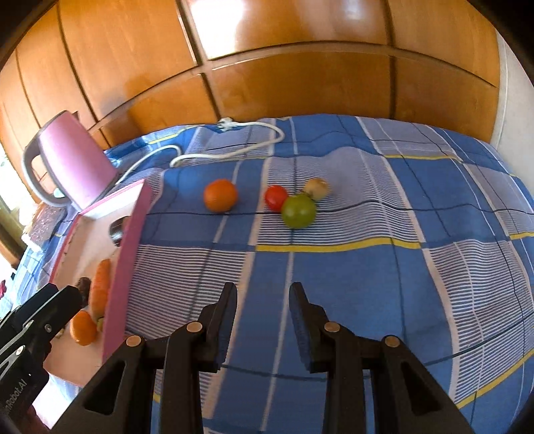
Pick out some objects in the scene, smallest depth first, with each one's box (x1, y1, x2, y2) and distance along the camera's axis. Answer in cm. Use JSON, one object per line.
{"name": "orange carrot", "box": [88, 258, 111, 322], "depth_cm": 16.5}
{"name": "green round fruit", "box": [281, 194, 316, 229], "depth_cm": 18.0}
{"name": "red tomato", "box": [264, 185, 288, 212], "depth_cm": 20.5}
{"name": "black shiny object", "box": [109, 216, 129, 247], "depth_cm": 20.7}
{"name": "orange fruit", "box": [204, 179, 238, 213], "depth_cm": 21.5}

